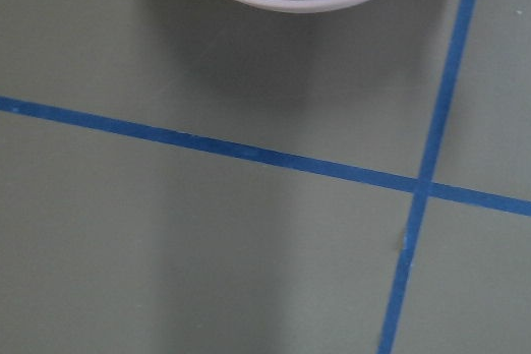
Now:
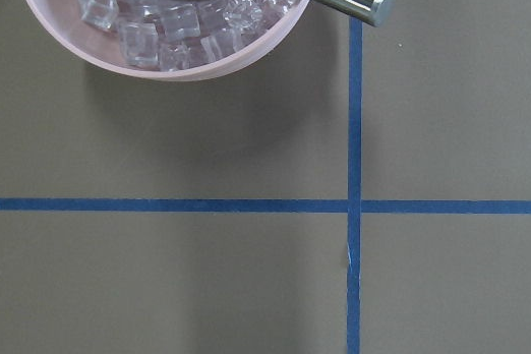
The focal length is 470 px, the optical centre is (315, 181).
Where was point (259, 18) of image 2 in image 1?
out of view
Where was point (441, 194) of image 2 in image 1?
[522, 194]
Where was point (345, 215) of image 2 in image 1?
[410, 195]
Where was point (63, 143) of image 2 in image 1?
[101, 49]
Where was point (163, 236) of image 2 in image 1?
[202, 179]
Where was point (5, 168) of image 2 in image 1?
[28, 64]
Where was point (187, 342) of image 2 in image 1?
[211, 297]
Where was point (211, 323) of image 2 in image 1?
[240, 283]
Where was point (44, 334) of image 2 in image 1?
[52, 259]
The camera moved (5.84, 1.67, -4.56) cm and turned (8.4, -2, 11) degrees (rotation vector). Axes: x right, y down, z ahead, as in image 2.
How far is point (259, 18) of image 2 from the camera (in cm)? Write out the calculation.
In image 1: out of view, so can't triangulate
Estimated depth ≈ 31.4 cm
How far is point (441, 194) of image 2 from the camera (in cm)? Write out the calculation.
In image 1: (522, 194)
Lens distortion: small
Without the rotation = (522, 194) rotated by (-8.4, 2, -11) degrees = (549, 221)
Shift in x = 549 − 441 = 108 px
Pixels from centre = 549 − 315 = 234 px
Depth = (focal length × move right − pixels from centre × move ahead) ÷ shift = (470 × 5.84 − 234 × (-4.56)) ÷ 108 = (2744.8 − (-1067.04)) ÷ 108 = 3811.84 ÷ 108 = 35.3 cm
